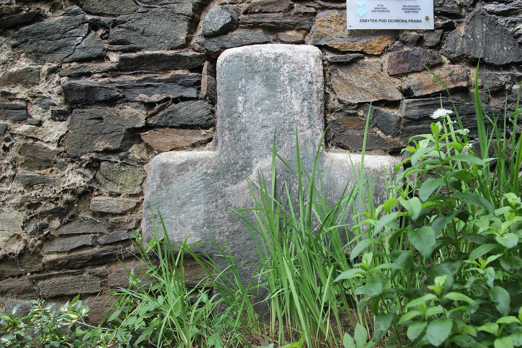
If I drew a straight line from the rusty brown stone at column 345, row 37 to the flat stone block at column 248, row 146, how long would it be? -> 0.47 m.
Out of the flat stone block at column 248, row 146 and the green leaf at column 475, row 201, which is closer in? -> The green leaf.
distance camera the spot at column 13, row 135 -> 1.46 m.
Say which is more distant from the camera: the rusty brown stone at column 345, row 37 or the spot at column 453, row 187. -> The rusty brown stone at column 345, row 37.
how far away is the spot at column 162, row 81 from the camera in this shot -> 1.46 m.
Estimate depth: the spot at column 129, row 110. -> 1.46 m.
